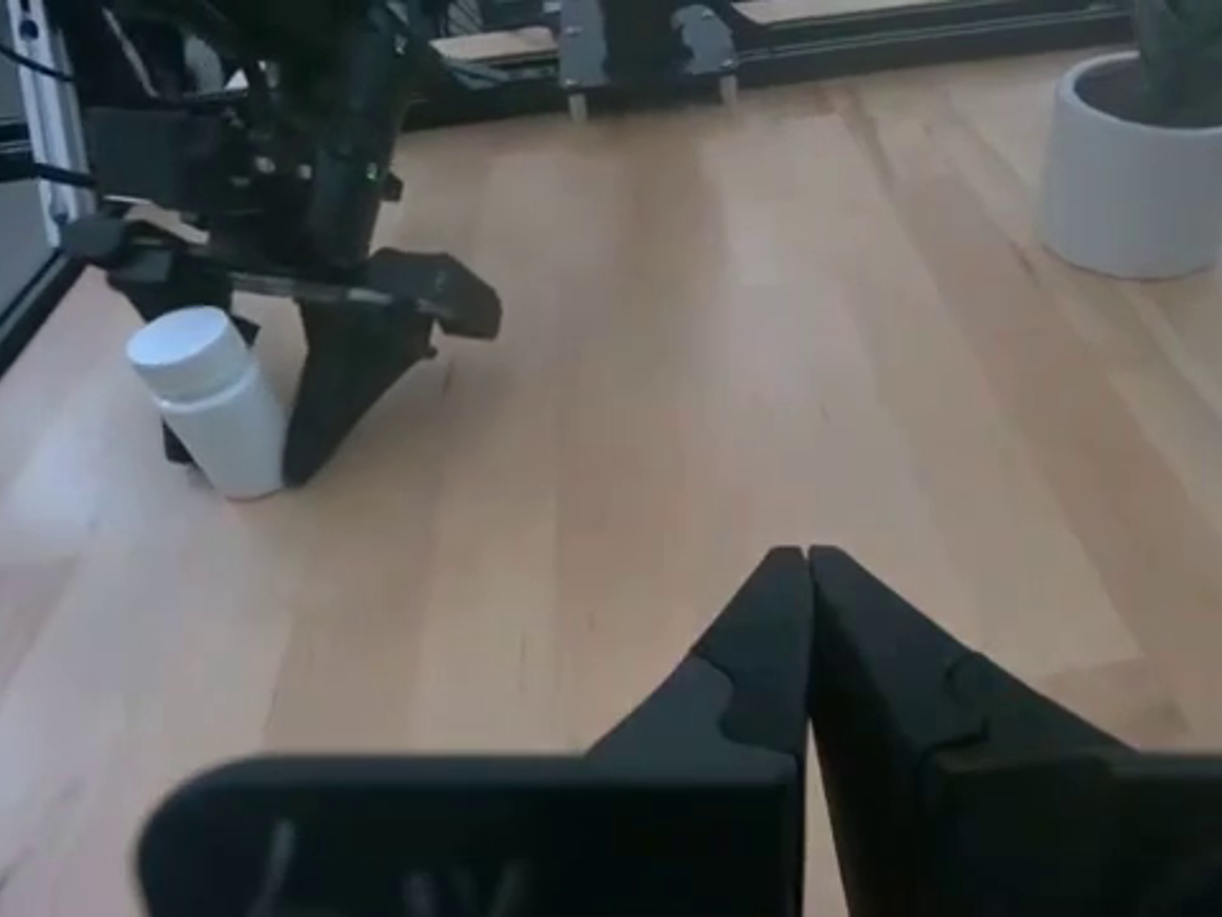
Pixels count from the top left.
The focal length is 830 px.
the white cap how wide 3.5 centimeters
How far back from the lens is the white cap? 29.4 centimeters
